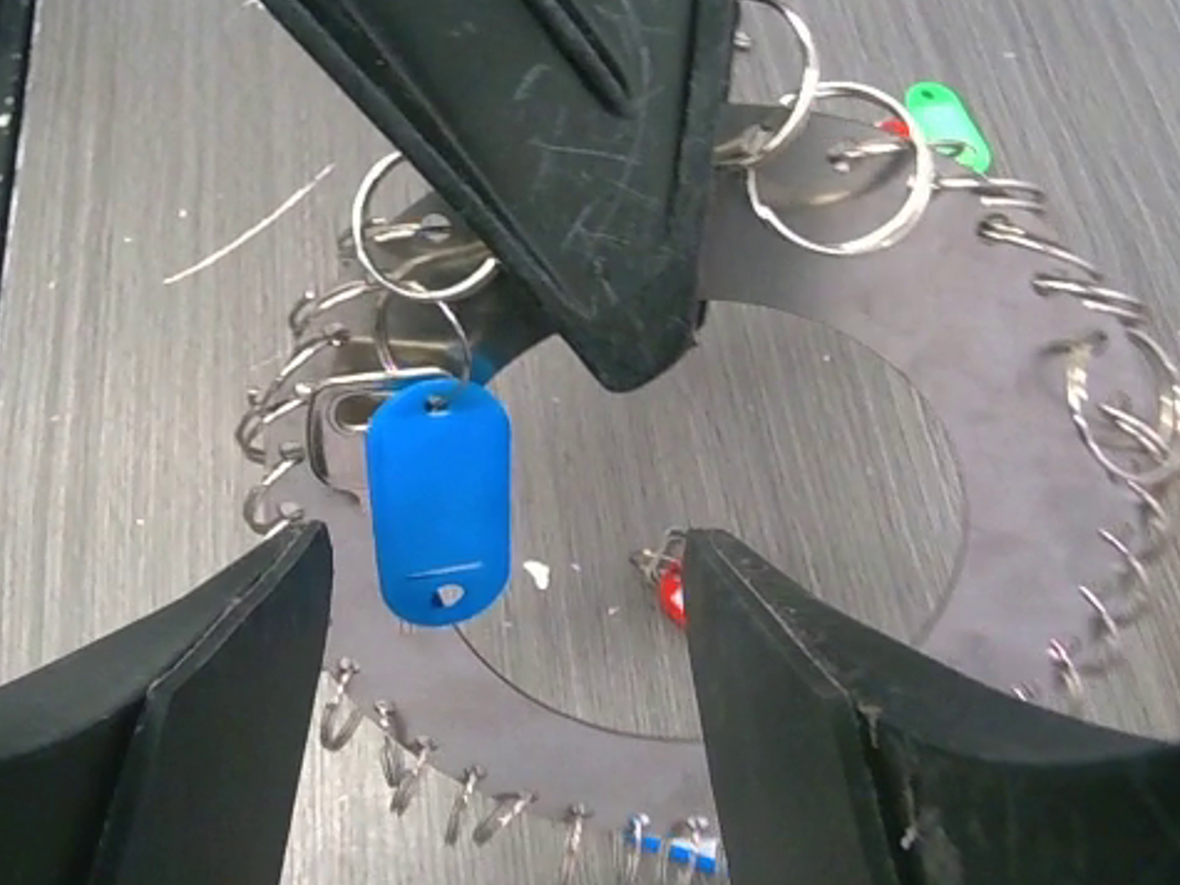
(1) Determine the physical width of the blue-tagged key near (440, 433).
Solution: 2.0 centimetres
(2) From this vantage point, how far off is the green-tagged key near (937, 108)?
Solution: 39.1 centimetres
